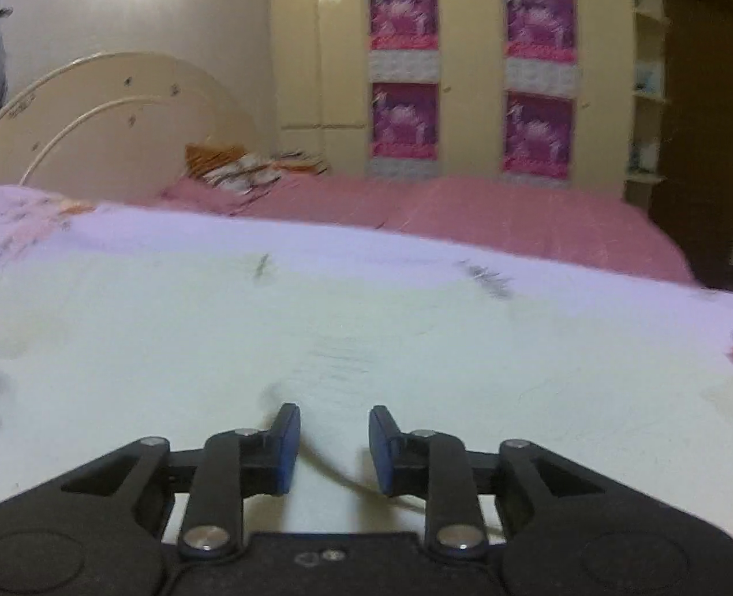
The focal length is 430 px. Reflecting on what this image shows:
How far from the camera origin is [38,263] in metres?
0.356

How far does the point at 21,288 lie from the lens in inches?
12.16

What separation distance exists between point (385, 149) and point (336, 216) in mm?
1114

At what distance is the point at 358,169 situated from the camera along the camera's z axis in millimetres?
2458

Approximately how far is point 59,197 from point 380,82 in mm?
2036

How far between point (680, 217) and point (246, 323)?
3.129 m

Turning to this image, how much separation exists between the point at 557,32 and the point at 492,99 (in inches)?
21.76

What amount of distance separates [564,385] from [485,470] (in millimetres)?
155

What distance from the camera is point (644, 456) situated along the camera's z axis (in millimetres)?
169

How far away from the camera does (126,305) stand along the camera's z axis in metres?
0.285

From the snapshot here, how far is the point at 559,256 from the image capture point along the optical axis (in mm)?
1059

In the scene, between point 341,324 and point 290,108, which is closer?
point 341,324

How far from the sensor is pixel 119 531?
5.1 centimetres

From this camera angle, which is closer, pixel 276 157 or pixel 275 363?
pixel 275 363

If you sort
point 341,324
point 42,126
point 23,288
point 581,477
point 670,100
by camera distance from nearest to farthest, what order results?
point 581,477 < point 341,324 < point 23,288 < point 42,126 < point 670,100

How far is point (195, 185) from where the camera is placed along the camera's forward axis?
1637 millimetres

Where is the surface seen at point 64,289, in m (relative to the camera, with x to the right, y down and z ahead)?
(-0.262, -0.010, 0.308)

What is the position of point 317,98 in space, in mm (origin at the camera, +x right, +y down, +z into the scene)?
(-270, -1171, 2322)

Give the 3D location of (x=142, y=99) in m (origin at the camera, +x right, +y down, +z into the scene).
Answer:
(-0.844, -0.776, 1.361)

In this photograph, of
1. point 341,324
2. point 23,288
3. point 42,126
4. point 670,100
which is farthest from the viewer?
point 670,100

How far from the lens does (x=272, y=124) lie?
2383 millimetres

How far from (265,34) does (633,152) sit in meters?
2.378

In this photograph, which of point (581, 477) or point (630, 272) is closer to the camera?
point (581, 477)
